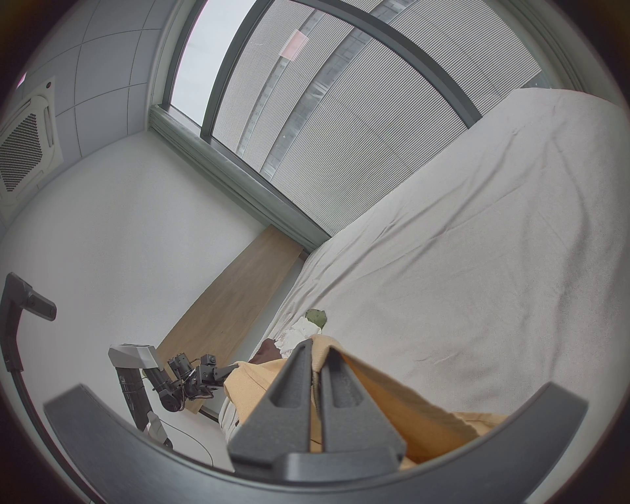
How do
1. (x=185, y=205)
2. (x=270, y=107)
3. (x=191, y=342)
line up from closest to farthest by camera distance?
1. (x=191, y=342)
2. (x=270, y=107)
3. (x=185, y=205)

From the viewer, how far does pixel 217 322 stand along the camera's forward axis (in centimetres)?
93.7

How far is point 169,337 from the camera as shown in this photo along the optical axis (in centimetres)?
73.7

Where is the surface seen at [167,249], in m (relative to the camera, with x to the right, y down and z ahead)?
(-1.065, -0.022, 0.991)

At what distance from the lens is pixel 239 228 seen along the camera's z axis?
1.441 meters

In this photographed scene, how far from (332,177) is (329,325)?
106.8 cm

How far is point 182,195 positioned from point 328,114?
53.87 inches

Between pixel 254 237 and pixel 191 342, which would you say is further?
pixel 254 237

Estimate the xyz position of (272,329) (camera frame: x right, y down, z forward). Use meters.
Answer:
(-0.255, 0.466, 0.967)

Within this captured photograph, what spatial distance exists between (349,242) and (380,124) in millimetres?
791

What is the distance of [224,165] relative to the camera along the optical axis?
4.158 feet

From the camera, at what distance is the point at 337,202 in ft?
4.393

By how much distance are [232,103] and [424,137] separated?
150.9 centimetres

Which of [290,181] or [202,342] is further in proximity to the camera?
[290,181]

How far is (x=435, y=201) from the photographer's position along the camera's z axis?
492mm

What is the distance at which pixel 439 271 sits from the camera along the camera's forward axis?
323 mm

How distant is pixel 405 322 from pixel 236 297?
1.062m

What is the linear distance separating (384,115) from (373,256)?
91.7 centimetres

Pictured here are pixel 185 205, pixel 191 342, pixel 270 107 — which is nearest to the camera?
pixel 191 342

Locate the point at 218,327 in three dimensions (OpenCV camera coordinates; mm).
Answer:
(-598, 465, 926)

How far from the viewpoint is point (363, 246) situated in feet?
2.501

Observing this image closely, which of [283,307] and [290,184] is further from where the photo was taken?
[290,184]

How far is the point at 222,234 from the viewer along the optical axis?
1316 millimetres
